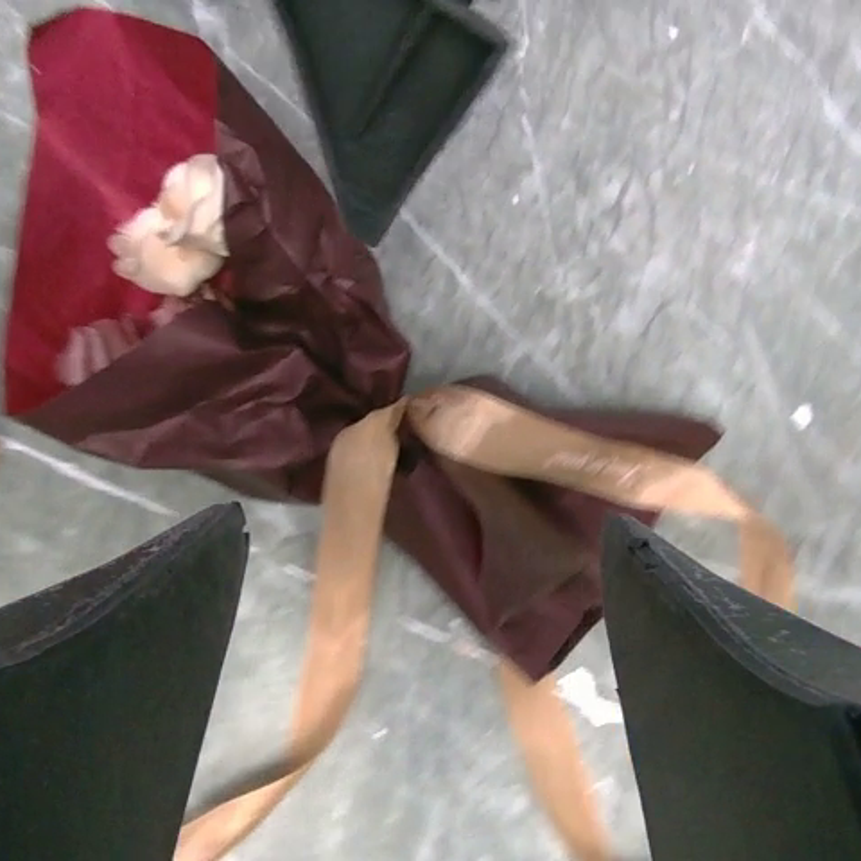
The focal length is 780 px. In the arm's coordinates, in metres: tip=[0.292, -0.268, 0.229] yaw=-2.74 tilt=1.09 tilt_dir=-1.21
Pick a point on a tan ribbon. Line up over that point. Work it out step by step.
Tan ribbon: at (483, 431)
Where the gripper would land: (402, 566)
Error right in the picture ≈ 0.028 m
Error up in the picture ≈ 0.049 m
Picture right, in the arm's axes = (cos(yaw), sin(yaw)) = (cos(-2.74), sin(-2.74)) = (-0.920, -0.391)
Picture up, in the arm's axes = (-sin(yaw), cos(yaw)) = (0.391, -0.920)
Move = error right × picture right + error up × picture up = 0.028 × (-0.920, -0.391) + 0.049 × (0.391, -0.920) = (-0.007, -0.056) m
Target = tip + move = (0.292, -0.268) + (-0.007, -0.056) = (0.285, -0.324) m
Distance to move = √((-0.007)² + (-0.056)²) = 0.056 m
Lined up before the move (within 0.02 m)? 0.056 ≥ 0.02, so no
